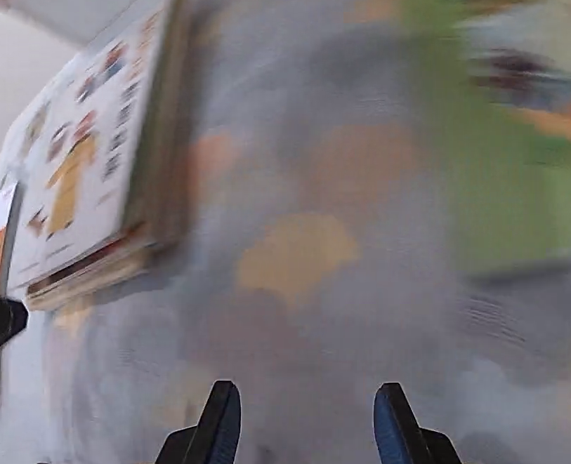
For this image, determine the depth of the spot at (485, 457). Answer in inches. 4.8 inches.
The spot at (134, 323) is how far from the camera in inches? 9.6 inches.
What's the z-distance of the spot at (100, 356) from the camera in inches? 10.1 inches.
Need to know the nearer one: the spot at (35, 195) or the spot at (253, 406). The spot at (253, 406).
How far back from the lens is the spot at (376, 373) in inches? 6.1 inches.
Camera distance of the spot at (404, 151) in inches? 6.9 inches.
